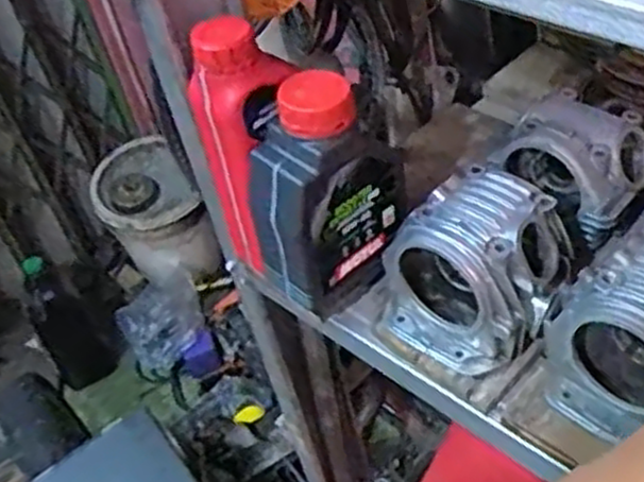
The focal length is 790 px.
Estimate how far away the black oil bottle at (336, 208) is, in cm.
62.8
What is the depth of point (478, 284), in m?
0.571
